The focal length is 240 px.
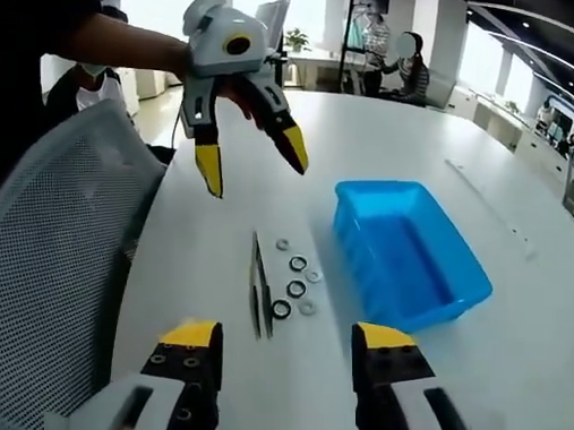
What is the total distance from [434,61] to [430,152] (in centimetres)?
406.3

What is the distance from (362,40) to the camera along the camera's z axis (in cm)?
147.0

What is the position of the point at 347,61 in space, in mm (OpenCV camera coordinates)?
(539, -1397, 1805)

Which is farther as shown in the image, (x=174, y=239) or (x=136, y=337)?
(x=174, y=239)

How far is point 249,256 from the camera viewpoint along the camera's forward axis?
0.786 feet

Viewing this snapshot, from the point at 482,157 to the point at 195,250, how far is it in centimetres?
75.3

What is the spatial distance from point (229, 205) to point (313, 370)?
0.213 meters

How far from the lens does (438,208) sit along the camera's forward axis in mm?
236

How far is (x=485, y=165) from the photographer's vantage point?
1.548 ft

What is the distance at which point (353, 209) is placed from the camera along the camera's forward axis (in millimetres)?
223

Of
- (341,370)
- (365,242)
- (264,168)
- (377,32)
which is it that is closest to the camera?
(341,370)

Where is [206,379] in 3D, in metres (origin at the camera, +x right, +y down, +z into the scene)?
(-0.029, 0.059, 0.067)

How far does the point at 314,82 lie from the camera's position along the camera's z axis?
2.644m

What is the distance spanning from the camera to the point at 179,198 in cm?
30.0

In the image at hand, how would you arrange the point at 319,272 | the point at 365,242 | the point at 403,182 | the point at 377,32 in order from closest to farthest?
the point at 365,242 → the point at 319,272 → the point at 403,182 → the point at 377,32

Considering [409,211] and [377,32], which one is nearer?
[409,211]

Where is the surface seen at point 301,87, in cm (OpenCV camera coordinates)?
(19.6, -174.8, 295.2)

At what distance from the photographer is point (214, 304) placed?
19.7cm

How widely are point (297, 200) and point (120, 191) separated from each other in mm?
241

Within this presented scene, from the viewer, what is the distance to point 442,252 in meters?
0.226

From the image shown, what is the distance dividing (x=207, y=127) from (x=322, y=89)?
2865mm

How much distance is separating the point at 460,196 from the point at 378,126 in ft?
0.946

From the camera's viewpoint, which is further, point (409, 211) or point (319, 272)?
point (409, 211)
